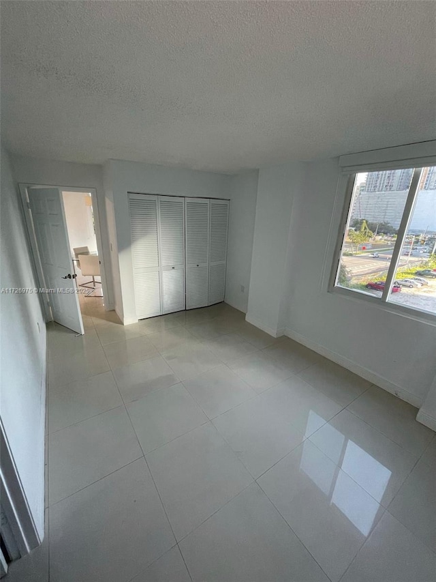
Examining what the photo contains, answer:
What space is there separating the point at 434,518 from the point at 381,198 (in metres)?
2.50

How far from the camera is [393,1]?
2.40ft

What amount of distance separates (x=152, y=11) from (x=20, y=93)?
3.53 feet

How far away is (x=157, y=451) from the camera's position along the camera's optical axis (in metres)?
1.73

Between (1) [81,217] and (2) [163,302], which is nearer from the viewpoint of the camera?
(2) [163,302]

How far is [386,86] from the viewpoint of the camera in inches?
46.1

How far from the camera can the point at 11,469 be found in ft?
3.54

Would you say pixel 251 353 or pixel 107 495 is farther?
pixel 251 353

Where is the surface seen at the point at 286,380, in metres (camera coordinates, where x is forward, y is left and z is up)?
(2.52, -0.74, -0.97)

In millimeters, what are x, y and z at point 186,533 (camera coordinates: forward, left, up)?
(1294, 177, -1349)

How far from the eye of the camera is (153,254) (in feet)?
11.9

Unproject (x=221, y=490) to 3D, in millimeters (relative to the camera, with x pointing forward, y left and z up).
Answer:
(1505, -20, -1291)

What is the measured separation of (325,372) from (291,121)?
2480 mm

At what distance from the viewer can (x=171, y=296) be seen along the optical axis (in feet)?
13.2

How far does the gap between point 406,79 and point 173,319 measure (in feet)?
11.7

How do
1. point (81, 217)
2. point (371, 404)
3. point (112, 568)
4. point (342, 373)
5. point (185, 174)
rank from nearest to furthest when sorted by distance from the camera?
1. point (112, 568)
2. point (371, 404)
3. point (342, 373)
4. point (185, 174)
5. point (81, 217)

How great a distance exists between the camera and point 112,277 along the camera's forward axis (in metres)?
3.90

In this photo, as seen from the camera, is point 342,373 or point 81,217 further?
point 81,217

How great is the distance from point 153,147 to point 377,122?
1953mm

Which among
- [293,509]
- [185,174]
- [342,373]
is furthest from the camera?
[185,174]

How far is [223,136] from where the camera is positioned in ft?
6.44

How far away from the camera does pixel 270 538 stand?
1.29 meters

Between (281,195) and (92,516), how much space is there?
340 centimetres
